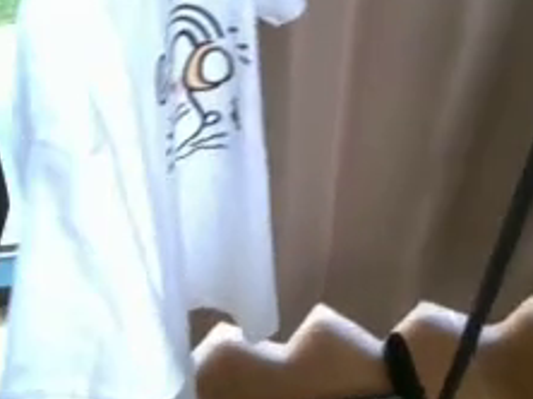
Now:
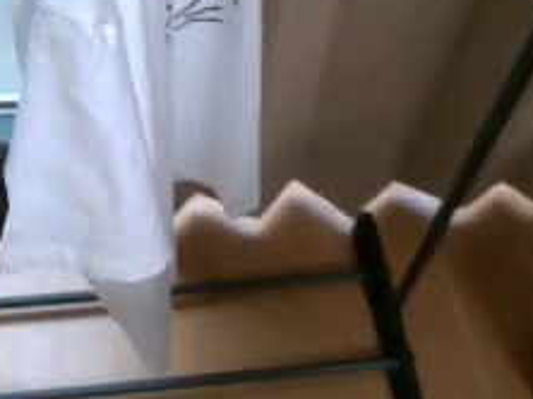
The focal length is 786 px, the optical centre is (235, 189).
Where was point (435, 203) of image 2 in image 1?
[464, 319]
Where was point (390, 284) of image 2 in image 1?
out of view
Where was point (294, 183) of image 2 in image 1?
[319, 308]
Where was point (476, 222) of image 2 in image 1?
[511, 338]
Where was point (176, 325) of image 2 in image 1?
out of view
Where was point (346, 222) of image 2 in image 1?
[377, 345]
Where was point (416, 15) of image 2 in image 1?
[423, 132]
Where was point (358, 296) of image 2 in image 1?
out of view
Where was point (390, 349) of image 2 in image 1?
out of view
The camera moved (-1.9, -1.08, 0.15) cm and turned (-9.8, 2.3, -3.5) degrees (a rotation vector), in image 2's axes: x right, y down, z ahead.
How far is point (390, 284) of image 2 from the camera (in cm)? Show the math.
Match in image 1: out of view, so can't triangulate
Depth ≈ 137.9 cm
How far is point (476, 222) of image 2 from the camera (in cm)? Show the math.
Match in image 1: (511, 338)
Lens distortion: small
Without the rotation = (511, 338) rotated by (9.8, -2.3, 3.5) degrees = (466, 216)
Shift in x = 466 - 476 = -10 px
Pixels from centre = 466 - 235 = 231 px
Depth = (focal length * move right - pixels from centre * move ahead) / shift = (786 * (-1.9) - 231 * 0.15) / (-10) = (-1493.4 - 34.65) / (-10) = -1528.05 / (-10) = 152.8 cm
